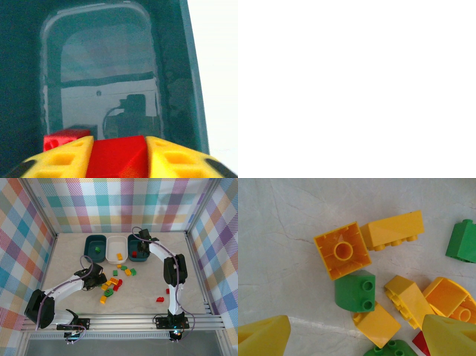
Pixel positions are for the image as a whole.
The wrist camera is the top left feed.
(1) In this image, is the red brick at x=117, y=155 less than 4 cm from the tips of the fingers? Reply YES or NO.
Solution: YES
